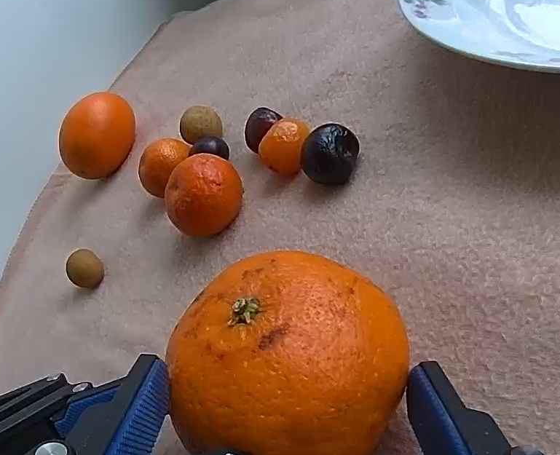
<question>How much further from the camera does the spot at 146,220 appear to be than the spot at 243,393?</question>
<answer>17.5 cm</answer>
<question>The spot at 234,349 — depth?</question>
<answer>10.6 cm</answer>
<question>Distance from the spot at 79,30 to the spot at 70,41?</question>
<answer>1.7 cm</answer>
